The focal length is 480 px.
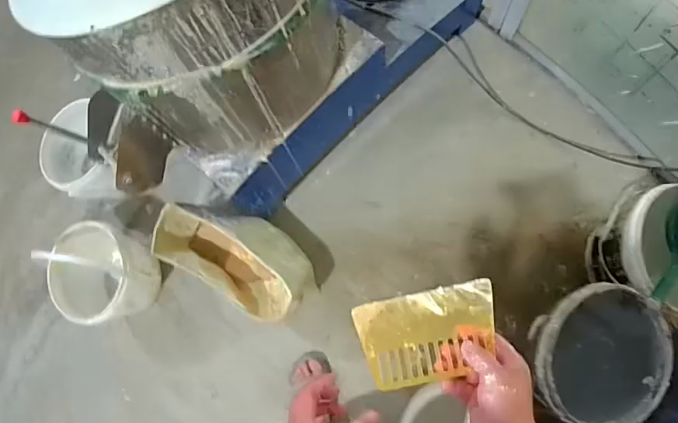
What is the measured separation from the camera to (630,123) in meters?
1.31

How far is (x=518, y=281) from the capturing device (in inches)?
49.99

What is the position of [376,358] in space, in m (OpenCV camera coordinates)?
(0.040, 0.159, 0.497)

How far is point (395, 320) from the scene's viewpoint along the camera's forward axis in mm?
516

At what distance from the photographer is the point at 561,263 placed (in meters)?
1.27

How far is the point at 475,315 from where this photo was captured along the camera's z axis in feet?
1.62

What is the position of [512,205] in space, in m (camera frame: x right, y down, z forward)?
(0.497, -0.028, 1.318)

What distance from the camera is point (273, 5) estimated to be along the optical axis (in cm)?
64.0

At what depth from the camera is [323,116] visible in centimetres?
112.8

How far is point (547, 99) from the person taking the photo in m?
1.38

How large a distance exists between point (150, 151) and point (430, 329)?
29.63 inches

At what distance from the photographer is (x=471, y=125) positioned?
136.4cm

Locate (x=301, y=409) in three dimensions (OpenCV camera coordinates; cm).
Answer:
(-4.1, 20.4, 46.7)
